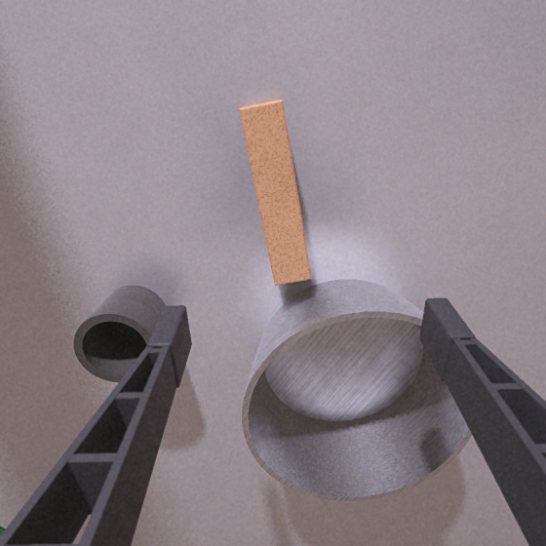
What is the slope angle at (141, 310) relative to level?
88°.
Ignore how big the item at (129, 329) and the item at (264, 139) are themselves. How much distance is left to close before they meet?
6.3 cm.
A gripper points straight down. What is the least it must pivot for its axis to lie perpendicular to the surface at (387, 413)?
78°.
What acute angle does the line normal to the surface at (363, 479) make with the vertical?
83°.
